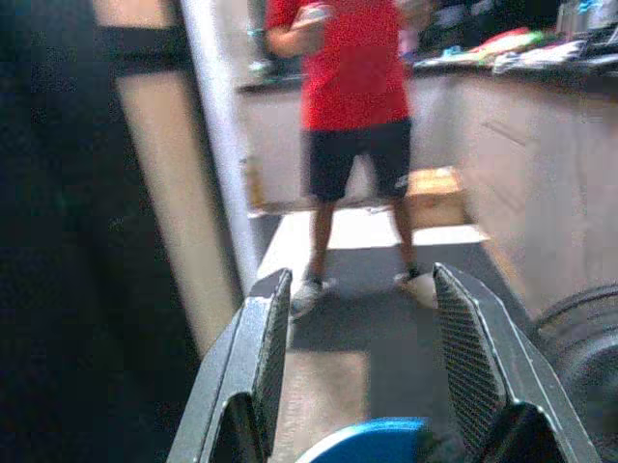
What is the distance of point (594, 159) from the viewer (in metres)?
0.95

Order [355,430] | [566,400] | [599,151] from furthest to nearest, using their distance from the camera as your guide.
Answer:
[599,151], [355,430], [566,400]

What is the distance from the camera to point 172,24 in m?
0.94

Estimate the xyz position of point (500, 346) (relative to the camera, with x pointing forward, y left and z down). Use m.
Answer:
(0.074, -0.036, 0.022)

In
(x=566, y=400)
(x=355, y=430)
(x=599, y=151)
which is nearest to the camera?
(x=566, y=400)

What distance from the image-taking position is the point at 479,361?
76 mm

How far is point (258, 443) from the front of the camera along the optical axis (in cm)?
7.3

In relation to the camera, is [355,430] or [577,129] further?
[577,129]

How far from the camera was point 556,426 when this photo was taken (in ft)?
0.20

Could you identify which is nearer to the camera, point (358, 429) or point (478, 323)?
point (478, 323)

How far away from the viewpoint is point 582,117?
0.98 meters

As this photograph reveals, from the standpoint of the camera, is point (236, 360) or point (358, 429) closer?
point (236, 360)

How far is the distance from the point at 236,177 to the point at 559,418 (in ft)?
3.99

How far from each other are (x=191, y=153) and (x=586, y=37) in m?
1.07

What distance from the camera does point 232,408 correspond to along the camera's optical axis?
0.222ft

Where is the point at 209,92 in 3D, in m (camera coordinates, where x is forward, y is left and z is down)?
(1.071, 0.280, -0.381)

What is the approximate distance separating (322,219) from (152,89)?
2.391ft

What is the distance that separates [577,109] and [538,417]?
1.18 meters

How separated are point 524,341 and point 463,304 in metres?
0.01

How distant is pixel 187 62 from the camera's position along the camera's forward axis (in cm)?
97.8

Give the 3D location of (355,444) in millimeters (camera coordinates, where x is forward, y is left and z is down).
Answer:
(476, -54, 258)

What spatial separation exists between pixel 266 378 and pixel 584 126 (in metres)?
1.17

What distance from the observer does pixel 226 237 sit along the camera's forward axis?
3.774ft
